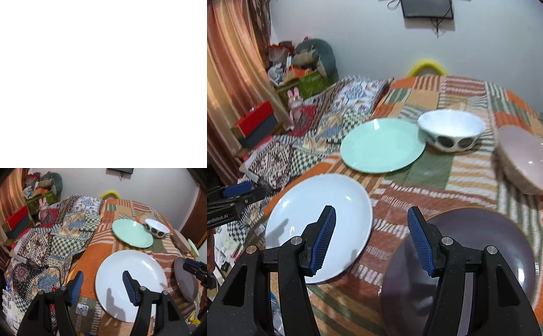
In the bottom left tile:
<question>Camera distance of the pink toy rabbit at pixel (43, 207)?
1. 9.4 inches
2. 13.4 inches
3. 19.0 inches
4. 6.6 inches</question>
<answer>3</answer>
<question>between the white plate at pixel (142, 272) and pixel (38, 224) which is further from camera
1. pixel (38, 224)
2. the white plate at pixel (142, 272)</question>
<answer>1</answer>
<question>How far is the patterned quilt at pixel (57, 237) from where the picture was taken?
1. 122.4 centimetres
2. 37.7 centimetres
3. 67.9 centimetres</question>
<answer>2</answer>
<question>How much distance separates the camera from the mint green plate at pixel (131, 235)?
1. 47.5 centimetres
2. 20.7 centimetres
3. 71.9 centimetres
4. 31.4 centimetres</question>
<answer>4</answer>
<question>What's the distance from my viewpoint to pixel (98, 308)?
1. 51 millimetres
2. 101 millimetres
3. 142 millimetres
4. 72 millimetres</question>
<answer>3</answer>
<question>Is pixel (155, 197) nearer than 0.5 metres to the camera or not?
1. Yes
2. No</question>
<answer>2</answer>
